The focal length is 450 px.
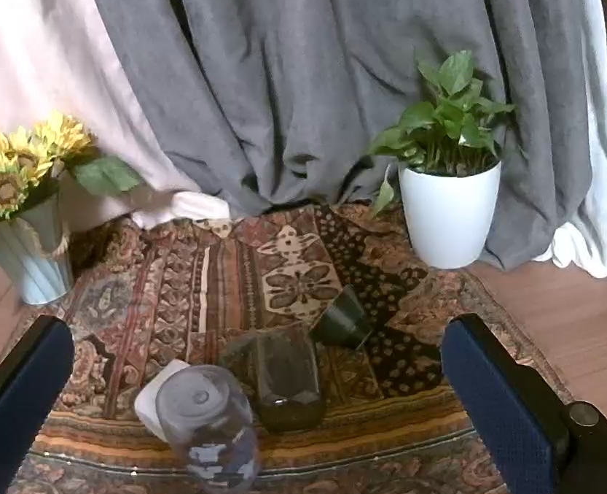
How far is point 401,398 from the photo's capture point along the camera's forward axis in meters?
0.436

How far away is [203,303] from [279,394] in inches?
9.55

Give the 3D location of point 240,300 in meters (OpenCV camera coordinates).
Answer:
(-0.083, 0.072, 0.599)

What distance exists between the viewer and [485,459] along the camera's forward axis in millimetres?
357

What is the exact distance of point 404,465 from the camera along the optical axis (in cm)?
36.9

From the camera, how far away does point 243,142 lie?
0.662 meters

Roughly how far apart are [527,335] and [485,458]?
0.578 feet

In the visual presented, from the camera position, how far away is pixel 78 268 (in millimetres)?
698

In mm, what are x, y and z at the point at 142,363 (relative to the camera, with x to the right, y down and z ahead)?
(-190, 145, 506)

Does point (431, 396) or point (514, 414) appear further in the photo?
point (431, 396)

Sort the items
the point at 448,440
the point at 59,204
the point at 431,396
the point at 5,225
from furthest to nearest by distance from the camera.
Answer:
1. the point at 59,204
2. the point at 5,225
3. the point at 431,396
4. the point at 448,440

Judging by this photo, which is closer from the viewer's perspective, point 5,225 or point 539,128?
point 539,128

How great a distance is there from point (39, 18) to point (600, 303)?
864 millimetres

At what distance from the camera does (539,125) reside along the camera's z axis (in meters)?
0.466

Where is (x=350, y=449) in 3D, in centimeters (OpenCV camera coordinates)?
(4.8, 19.1, 39.2)

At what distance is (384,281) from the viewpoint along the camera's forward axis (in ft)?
1.980

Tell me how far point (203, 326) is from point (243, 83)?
332 millimetres

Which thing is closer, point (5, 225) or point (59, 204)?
point (5, 225)

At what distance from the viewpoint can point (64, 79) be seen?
1.827 ft

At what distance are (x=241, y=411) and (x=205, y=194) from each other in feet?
1.645

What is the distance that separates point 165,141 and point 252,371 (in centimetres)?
42.2

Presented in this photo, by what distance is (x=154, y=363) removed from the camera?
1.661 ft

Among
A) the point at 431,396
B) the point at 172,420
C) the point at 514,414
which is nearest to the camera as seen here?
the point at 514,414
